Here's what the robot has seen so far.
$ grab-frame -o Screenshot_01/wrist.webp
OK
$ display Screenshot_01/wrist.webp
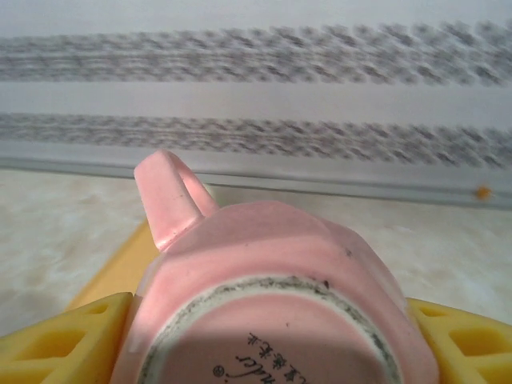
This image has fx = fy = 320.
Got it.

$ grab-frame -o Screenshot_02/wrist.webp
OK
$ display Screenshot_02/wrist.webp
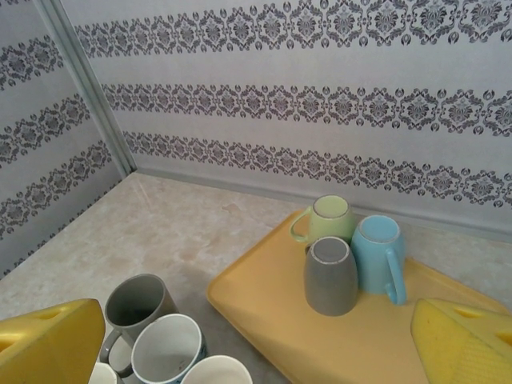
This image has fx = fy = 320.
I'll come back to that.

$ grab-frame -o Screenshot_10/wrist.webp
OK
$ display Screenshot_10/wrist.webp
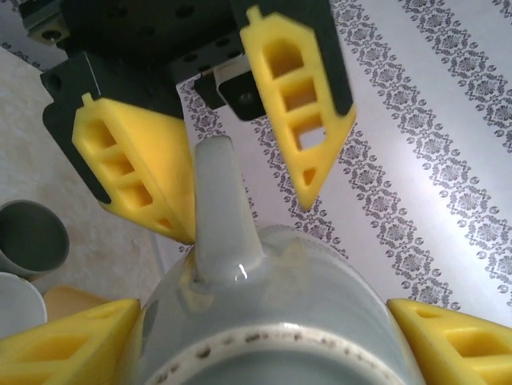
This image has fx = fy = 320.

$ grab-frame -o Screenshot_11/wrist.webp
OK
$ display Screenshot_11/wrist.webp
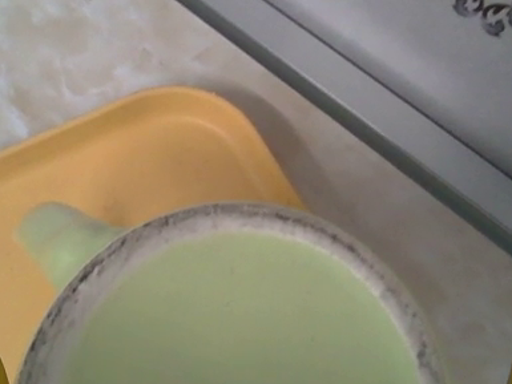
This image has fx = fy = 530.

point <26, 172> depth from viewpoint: 7.4 inches
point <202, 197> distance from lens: 7.4 inches
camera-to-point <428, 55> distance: 8.3 inches
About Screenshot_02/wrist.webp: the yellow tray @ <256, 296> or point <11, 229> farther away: point <11, 229>
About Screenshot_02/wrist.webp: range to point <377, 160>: 23.0 inches
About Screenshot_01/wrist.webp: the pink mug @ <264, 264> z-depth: 2.4 inches
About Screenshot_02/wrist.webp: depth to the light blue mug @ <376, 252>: 17.0 inches
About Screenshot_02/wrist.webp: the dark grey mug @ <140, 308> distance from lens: 17.9 inches
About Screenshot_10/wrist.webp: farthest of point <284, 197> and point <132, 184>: point <284, 197>
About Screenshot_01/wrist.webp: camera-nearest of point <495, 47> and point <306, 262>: point <306, 262>
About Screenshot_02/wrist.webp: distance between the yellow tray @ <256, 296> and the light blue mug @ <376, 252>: 8.0 inches
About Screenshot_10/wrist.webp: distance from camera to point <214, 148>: 3.6 inches
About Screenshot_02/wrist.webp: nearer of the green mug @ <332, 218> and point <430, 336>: point <430, 336>
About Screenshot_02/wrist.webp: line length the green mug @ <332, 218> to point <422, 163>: 8.3 inches
